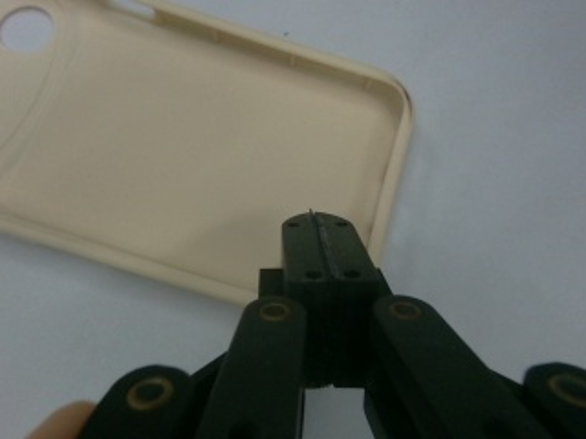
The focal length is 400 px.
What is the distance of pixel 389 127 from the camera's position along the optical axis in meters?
0.135

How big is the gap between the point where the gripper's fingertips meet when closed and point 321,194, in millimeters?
20

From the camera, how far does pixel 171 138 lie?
0.410 ft

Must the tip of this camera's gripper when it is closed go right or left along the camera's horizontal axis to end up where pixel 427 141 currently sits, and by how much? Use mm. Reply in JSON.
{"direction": "right", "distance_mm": 39}

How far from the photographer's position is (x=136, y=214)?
0.118m

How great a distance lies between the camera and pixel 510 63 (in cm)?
14.8

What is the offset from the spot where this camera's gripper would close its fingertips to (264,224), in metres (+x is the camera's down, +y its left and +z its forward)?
(-0.006, 0.015, 0.009)

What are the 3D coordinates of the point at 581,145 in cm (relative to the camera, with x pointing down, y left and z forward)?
(-2.6, -10.2, 14.3)

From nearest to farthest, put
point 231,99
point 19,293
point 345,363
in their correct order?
point 345,363
point 19,293
point 231,99

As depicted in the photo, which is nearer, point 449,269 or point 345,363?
point 345,363

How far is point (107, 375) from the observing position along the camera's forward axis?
0.107m

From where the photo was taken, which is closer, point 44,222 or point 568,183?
point 44,222

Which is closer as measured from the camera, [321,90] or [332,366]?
[332,366]

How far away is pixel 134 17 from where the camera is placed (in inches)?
5.26

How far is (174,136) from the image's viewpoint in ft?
0.411

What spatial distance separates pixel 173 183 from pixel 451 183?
90 millimetres

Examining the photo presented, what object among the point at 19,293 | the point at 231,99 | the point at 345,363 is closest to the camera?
the point at 345,363

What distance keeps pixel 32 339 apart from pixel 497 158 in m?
0.155

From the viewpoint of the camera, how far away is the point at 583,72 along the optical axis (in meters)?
0.150

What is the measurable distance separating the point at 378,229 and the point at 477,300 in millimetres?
37

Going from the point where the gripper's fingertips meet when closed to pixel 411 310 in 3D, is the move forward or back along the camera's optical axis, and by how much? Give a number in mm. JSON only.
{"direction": "back", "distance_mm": 46}

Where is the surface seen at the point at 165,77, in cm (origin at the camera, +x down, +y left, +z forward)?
(-4.7, 4.2, 13.0)

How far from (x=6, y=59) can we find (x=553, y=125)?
0.187 m

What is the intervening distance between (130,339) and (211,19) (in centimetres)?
10.8

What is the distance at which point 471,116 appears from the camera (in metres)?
0.140

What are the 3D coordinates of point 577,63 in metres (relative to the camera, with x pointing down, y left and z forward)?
(-0.059, -0.107, 0.151)
